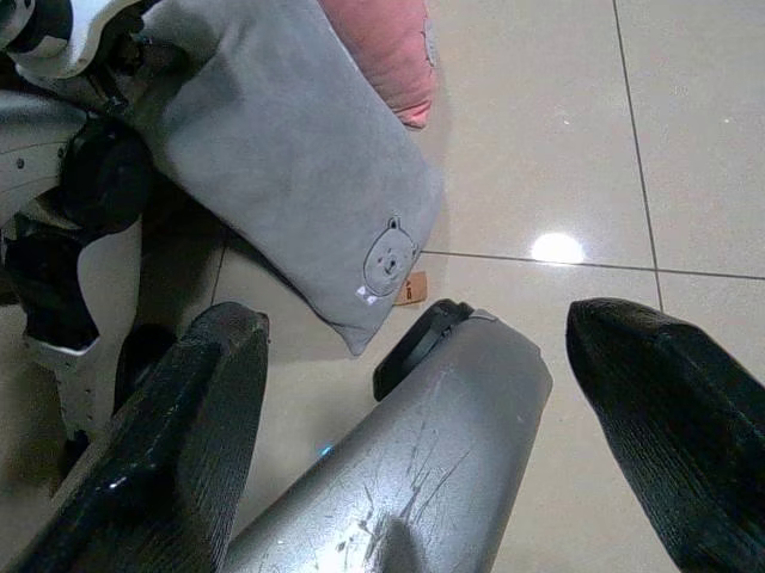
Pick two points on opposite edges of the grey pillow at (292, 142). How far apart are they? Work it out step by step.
True size ≈ 18.4 cm
Edge pixels: (221, 217), (359, 73)
Size in pixels = sqrt((359 - 221)^2 + (217 - 73)^2) = 199 px
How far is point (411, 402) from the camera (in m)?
0.163
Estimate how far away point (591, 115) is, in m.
0.678
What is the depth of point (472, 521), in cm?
14.0
